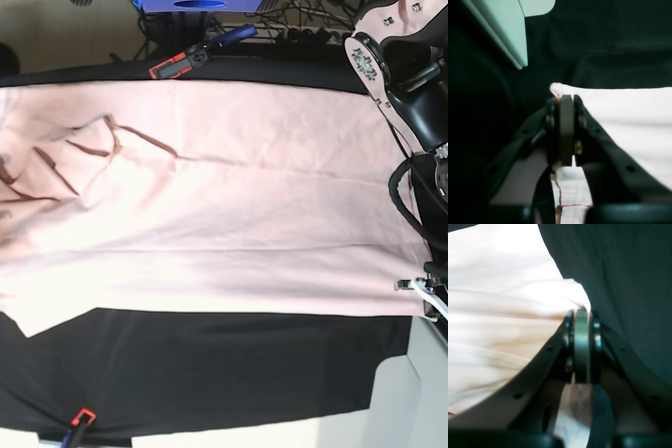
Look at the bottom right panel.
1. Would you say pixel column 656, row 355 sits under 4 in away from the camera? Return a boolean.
False
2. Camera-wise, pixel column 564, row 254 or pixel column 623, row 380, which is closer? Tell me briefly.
Pixel column 623, row 380 sits closer.
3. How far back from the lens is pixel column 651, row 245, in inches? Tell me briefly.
About 9.1 in.
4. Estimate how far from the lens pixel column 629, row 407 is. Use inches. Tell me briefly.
Looks like 2.4 in.
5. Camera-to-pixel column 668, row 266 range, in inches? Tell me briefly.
Close to 9.2 in.
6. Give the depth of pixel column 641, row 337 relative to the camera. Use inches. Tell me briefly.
9.2 in from the camera.
